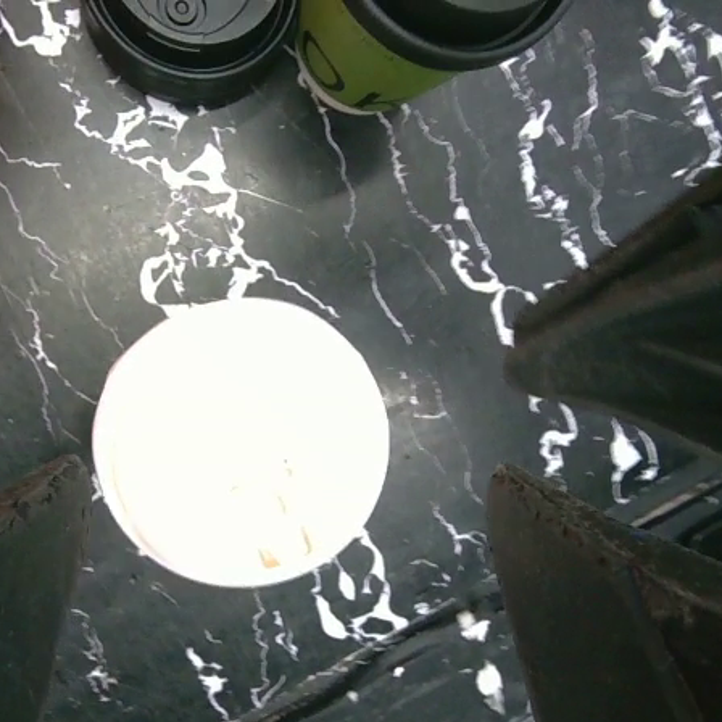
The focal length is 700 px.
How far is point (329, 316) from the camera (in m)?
0.328
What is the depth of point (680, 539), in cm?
38.2
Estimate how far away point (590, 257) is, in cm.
35.4
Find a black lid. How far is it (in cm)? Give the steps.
Position in the image: (187, 49)
Endpoints: (100, 52), (276, 52)
Apparent span = 276 − 100 = 176 px
Actual span ≈ 7.3 cm
Distance = focal length × actual span ÷ apparent span = 700 × 7.3 ÷ 176 = 29.0 cm
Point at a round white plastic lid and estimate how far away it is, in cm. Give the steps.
Position in the image: (240, 434)
Endpoints: (100, 482), (382, 405)
Apparent span = √((382 − 100)² + (482 − 405)²) = 292 px
Actual span ≈ 8.5 cm
Distance = focal length × actual span ÷ apparent span = 700 × 8.5 ÷ 292 = 20.4 cm
